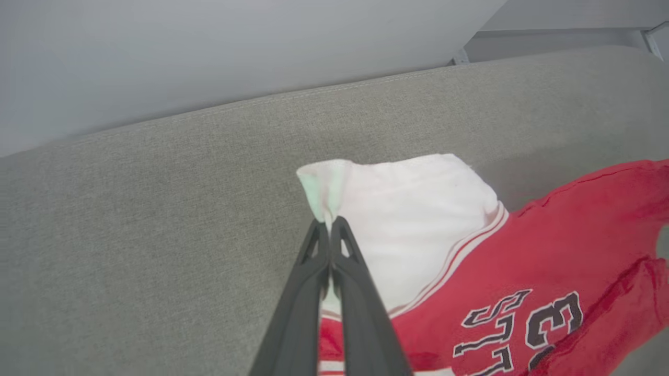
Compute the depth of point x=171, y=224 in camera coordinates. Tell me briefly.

Roughly 22.8 cm from the viewpoint.

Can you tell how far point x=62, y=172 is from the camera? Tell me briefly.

Estimated at 22.6 cm.

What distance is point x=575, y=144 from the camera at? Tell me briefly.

Point x=575, y=144 sits about 35.3 cm away.

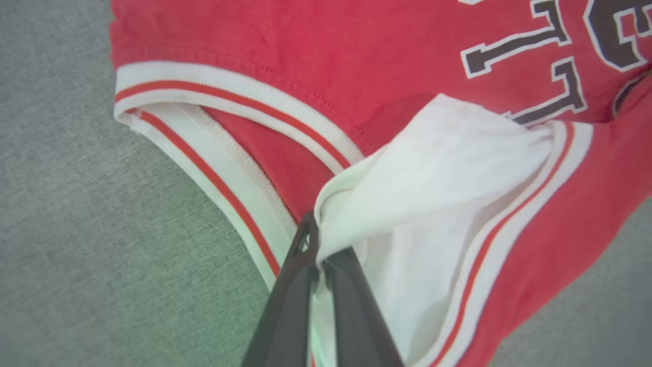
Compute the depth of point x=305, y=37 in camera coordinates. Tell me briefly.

Roughly 11.5 cm from the viewpoint.

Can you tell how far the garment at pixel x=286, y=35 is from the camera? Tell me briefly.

Estimated at 11.2 cm.

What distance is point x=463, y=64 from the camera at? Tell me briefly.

Point x=463, y=64 sits about 12.9 cm away.

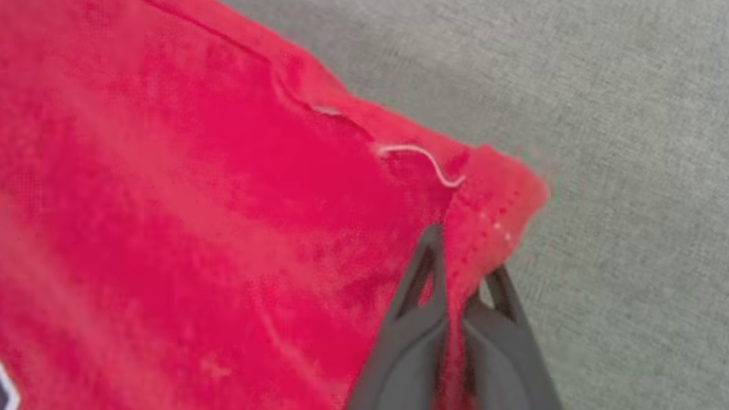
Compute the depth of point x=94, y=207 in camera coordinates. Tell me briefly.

Roughly 17.9 cm from the viewpoint.

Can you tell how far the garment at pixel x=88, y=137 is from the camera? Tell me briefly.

Estimated at 18.3 cm.

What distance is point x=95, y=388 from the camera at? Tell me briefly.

Point x=95, y=388 sits about 16.9 cm away.

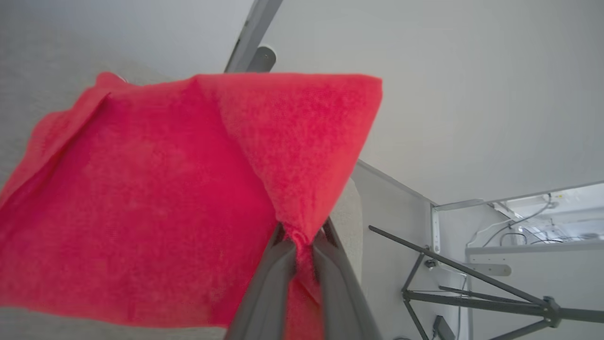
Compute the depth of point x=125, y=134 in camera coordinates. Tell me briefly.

Roughly 15.3 cm from the viewpoint.

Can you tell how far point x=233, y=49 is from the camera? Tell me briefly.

Estimated at 42.2 cm.

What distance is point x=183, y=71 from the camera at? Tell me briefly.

Point x=183, y=71 sits about 44.6 cm away.

